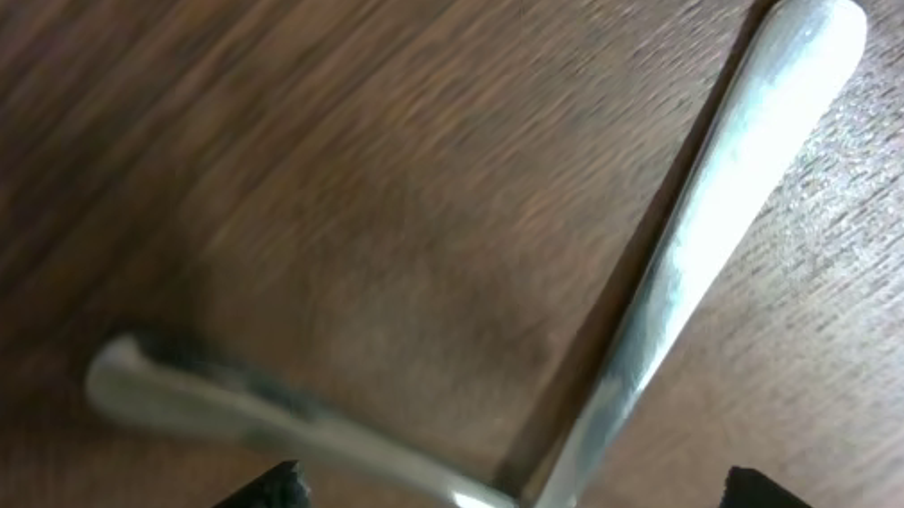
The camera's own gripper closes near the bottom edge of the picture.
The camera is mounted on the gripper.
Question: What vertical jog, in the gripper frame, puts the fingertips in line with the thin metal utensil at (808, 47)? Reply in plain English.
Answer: In gripper coordinates, the vertical delta from the gripper's pointing axis to the thin metal utensil at (808, 47) is 2.6 in up.

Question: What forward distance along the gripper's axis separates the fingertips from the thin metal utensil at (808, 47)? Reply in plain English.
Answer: Along the tool axis, the thin metal utensil at (808, 47) sits beyond the tool tip by 1.1 in.

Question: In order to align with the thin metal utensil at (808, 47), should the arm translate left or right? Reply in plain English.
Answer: The thin metal utensil at (808, 47) is positioned to the gripper's right.

